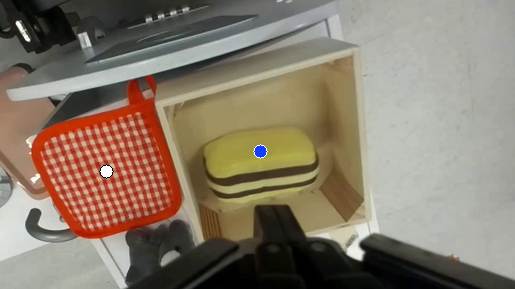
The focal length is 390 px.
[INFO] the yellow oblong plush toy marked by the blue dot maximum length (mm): 84
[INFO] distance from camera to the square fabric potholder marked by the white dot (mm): 326
